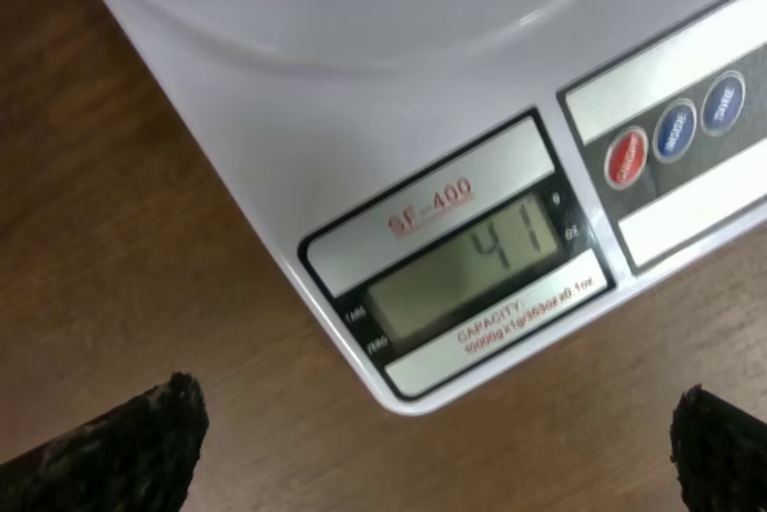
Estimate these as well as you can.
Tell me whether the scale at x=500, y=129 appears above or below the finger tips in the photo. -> above
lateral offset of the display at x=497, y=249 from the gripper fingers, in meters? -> 0.013 m right
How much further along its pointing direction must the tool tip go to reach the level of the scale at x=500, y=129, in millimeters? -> 49 mm
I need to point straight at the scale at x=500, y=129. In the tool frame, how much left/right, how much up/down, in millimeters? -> 13 mm right, 42 mm up
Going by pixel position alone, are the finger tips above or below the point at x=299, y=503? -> above
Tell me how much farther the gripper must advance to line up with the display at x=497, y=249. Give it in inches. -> 1.8 in
